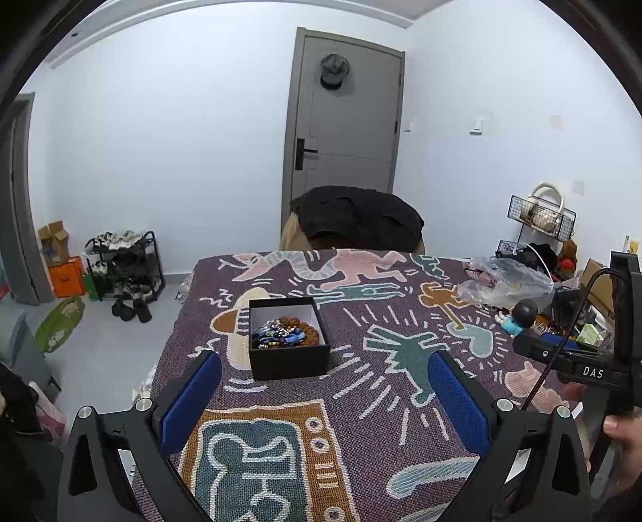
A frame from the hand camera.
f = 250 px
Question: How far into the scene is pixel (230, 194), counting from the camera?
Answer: Depth: 163.0cm.

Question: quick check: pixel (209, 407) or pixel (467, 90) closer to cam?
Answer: That's pixel (209, 407).

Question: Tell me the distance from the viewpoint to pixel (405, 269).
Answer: I'd estimate 66.1cm.

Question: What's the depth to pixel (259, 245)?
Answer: Its depth is about 187.9cm.

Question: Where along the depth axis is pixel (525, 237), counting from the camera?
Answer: I'd say 79.4cm.

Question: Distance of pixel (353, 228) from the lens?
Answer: Around 84.6cm.

